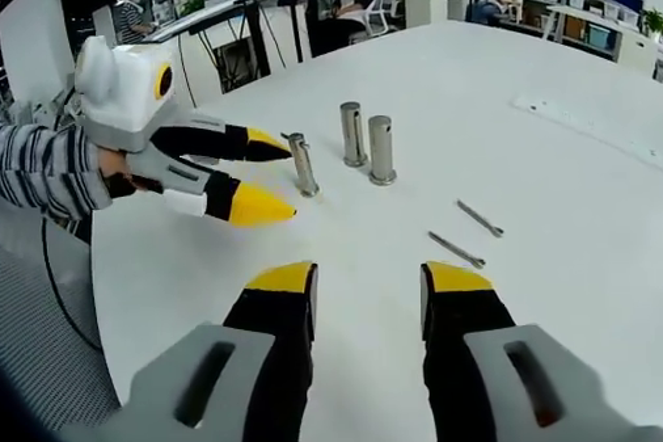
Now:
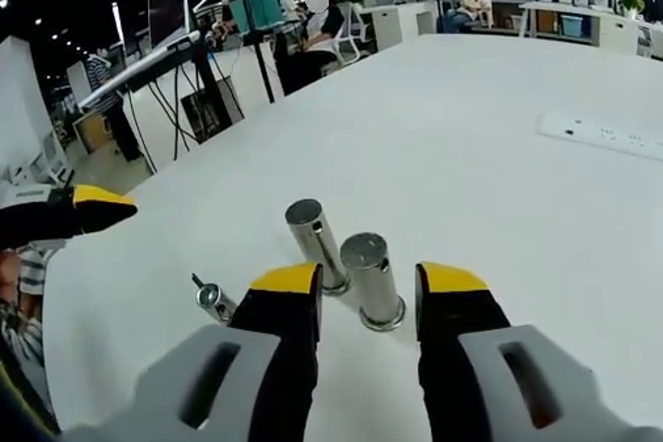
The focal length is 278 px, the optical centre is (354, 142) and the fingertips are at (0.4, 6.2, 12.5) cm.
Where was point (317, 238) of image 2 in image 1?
[354, 122]
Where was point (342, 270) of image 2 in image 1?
[363, 151]
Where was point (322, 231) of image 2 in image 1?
[358, 120]
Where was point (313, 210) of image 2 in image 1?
[354, 105]
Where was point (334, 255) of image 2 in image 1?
[361, 141]
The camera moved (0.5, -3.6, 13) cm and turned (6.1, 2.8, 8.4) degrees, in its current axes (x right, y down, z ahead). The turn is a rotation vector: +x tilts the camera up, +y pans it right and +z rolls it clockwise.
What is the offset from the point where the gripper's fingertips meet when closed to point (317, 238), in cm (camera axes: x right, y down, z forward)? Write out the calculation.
In image 1: (354, 122)
Lens distortion: small
Corrected for the turn = (354, 122) rotated by (-6.1, -2.8, -8.4) degrees = (340, 153)
Parallax in y = 153 - 238 = -85 px
Pixels from centre = 153 - 142 = 11 px
Depth = (focal length * move down - pixels from centre * move ahead) / parallax = (278 * (-3.6) - 11 * 13) / (-85) = (-1000.8 - 143) / (-85) = -1143.8 / (-85) = 13.5 cm
Right of the camera ≈ -1.8 cm
Down from the camera ≈ 4.8 cm
From the fingertips = (right, down, depth) - fingertips = (-1.8, 4.8, 13.5) - (0.4, 6.2, 12.5) = (-2.2, -1.4, 1.0) cm
Between the fingers? maybe
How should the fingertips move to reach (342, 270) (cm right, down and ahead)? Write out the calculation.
In image 1: (363, 151)
Lens distortion: too large to triangulate
Depth ≈ 15.3 cm
Right of the camera ≈ -0.7 cm
Down from the camera ≈ 7.6 cm
From the fingertips = (right, down, depth) - fingertips = (-0.7, 7.6, 15.3) - (0.4, 6.2, 12.5) = (-1.1, 1.4, 2.8) cm
Between the fingers? no
